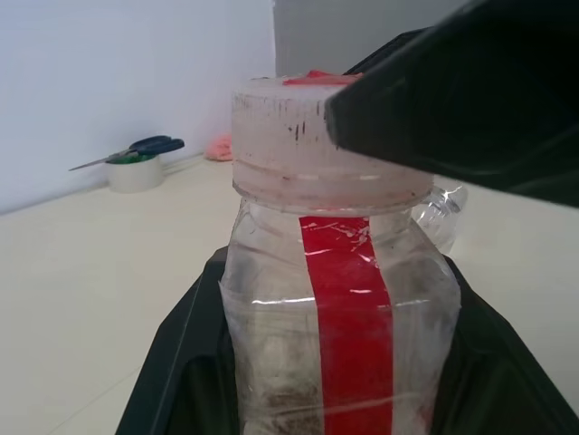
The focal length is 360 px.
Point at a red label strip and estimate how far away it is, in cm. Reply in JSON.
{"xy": [353, 299], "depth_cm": 5.6}
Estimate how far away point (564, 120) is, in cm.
4.5
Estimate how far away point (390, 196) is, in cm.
6.2
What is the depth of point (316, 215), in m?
0.06
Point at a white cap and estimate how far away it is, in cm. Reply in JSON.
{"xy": [288, 165], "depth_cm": 6.0}
